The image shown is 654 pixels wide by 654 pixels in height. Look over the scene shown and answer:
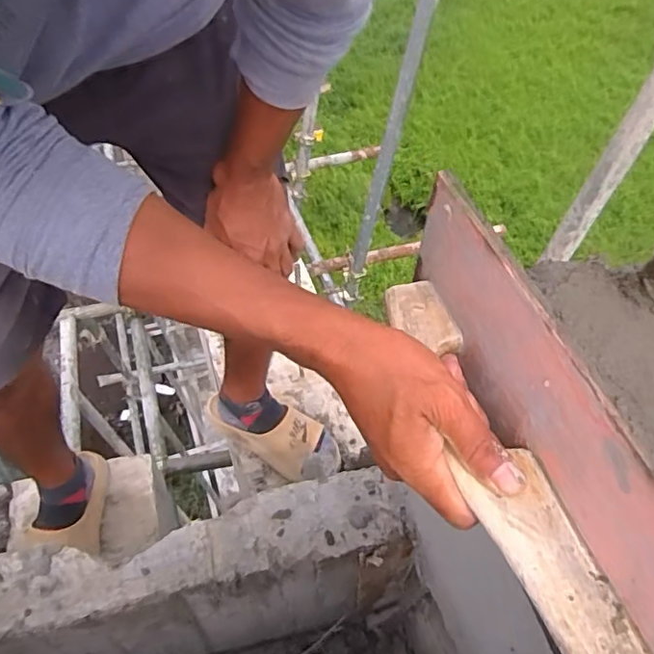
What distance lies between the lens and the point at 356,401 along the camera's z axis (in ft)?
1.080

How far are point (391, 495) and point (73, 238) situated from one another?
465 millimetres

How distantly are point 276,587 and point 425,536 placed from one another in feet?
0.606

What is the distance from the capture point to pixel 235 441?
3.348 feet

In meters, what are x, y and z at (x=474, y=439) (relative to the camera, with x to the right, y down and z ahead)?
(0.080, 0.062, 0.315)

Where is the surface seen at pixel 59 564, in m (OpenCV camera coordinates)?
(-0.289, 0.256, 0.593)

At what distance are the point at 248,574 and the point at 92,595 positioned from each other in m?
0.162

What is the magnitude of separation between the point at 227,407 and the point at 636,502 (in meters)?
0.814

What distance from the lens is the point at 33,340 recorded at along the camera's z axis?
0.592 m

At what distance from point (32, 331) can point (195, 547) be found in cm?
29.1

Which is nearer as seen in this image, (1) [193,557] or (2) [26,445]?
(1) [193,557]

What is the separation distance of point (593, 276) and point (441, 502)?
162 mm

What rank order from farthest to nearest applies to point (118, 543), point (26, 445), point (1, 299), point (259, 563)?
point (118, 543) > point (26, 445) > point (259, 563) > point (1, 299)

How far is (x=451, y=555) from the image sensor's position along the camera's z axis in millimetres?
531

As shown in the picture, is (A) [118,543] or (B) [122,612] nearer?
(B) [122,612]

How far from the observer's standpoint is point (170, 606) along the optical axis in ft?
1.981

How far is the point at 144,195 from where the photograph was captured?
0.336m

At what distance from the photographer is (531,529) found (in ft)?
1.000

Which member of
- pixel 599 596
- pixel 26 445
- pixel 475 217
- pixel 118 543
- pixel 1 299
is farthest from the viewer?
pixel 118 543

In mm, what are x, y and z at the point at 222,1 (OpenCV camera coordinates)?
(-102, -312, 539)

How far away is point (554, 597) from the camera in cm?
28.3

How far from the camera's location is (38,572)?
586mm

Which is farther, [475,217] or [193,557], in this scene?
[193,557]
